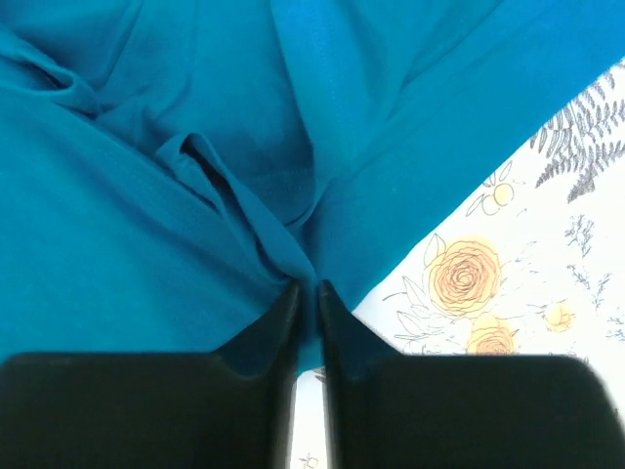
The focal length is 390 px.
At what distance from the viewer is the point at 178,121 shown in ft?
0.482

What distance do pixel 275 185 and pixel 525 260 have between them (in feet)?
0.419

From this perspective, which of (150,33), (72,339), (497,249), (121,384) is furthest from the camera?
(497,249)

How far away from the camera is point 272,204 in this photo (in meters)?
0.155

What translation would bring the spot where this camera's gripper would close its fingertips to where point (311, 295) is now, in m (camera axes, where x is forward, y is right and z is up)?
(0.007, 0.001, -0.004)

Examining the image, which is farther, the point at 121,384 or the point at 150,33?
the point at 150,33

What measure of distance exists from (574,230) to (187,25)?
0.197 meters

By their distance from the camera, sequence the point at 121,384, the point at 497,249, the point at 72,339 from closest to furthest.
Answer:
the point at 121,384
the point at 72,339
the point at 497,249

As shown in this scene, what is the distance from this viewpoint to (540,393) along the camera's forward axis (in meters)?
0.032

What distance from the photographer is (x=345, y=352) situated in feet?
0.262

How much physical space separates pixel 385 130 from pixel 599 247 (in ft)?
0.421

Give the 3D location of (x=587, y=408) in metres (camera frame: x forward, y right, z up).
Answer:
(0.031, 0.022, -0.014)

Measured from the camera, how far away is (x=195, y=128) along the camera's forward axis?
14.8 cm

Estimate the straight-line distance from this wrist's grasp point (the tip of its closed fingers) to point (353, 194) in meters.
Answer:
0.043

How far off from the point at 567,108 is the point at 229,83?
0.502 ft

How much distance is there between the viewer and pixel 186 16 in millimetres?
140

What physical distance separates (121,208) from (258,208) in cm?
5.4

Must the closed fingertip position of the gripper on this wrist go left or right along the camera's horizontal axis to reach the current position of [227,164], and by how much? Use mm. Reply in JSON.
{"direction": "left", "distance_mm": 33}

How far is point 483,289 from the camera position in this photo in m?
0.188

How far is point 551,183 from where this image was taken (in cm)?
18.1

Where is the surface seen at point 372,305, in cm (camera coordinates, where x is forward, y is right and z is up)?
(18.3, 2.8, -3.2)

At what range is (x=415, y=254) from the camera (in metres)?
0.180

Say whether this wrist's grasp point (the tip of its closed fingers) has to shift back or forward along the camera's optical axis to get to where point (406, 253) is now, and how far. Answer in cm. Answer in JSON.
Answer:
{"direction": "forward", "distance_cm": 2.8}

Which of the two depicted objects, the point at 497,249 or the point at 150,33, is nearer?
the point at 150,33

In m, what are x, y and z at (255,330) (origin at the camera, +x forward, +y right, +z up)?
(0.095, -0.014, -0.023)

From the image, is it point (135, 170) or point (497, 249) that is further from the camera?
point (497, 249)

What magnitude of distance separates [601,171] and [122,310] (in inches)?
9.01
